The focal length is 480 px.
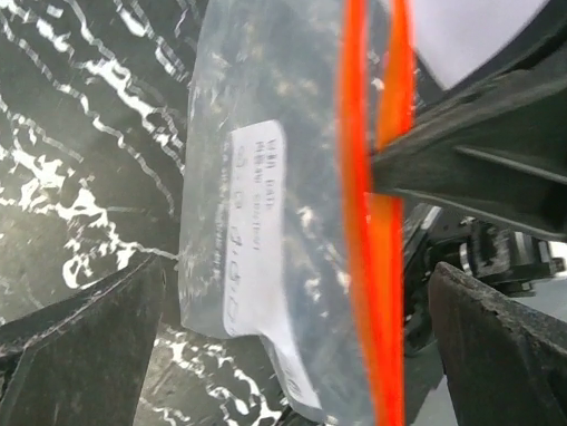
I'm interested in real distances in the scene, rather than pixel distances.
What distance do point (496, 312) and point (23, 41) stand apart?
40.1cm

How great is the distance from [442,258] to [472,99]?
0.373 m

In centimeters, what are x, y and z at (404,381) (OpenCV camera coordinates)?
(12.8, 17.7, 50.1)

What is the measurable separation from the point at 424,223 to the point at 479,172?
0.372 m

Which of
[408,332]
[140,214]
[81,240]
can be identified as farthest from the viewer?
[408,332]

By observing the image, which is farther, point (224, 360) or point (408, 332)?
point (408, 332)

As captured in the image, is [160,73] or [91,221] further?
[160,73]

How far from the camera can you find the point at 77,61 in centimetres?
39.4

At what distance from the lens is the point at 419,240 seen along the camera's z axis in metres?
0.539

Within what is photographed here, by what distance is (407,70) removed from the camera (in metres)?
0.171

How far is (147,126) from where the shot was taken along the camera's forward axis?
415 mm

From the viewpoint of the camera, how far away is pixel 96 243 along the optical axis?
14.51 inches

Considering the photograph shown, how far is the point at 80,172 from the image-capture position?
37.5 centimetres

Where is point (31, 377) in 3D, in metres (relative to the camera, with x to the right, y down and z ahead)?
(-0.041, 0.027, 0.080)

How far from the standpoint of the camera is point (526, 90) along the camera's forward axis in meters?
0.154

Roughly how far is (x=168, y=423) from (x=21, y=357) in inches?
12.64

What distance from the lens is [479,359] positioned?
0.105 meters

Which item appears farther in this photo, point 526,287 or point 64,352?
point 526,287

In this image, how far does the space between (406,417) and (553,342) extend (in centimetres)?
45.8

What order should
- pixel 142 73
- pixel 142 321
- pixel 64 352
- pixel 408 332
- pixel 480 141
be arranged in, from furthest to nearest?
pixel 408 332 > pixel 142 73 > pixel 480 141 > pixel 142 321 > pixel 64 352

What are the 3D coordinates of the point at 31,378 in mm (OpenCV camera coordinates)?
(-41, 27, 80)

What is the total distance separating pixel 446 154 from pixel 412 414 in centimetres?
40.7

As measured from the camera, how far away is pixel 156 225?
0.398 metres
